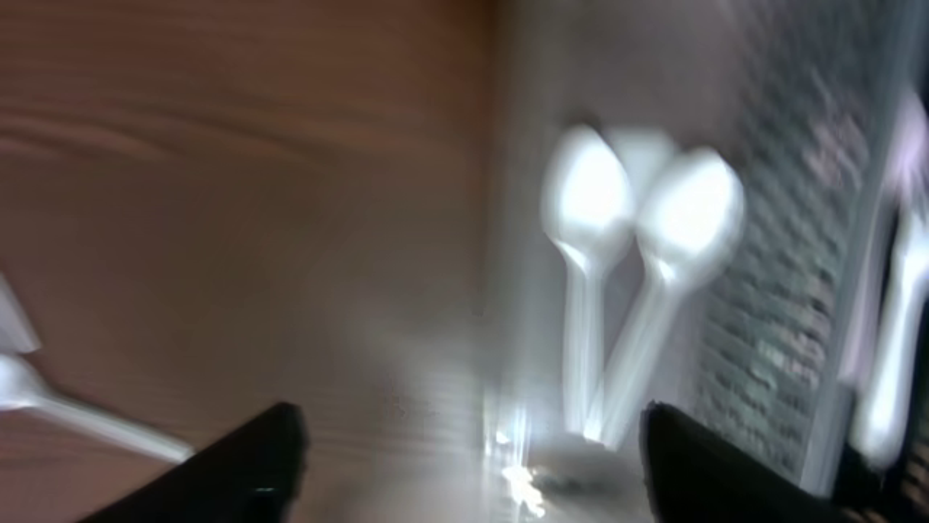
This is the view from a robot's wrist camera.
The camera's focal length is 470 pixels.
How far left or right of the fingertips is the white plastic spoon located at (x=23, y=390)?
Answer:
Just about 26.0 centimetres left.
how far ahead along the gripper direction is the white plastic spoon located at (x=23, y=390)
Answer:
Approximately 14.2 centimetres.
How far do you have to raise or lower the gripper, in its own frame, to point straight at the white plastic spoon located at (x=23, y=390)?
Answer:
Move 11.6 centimetres down.
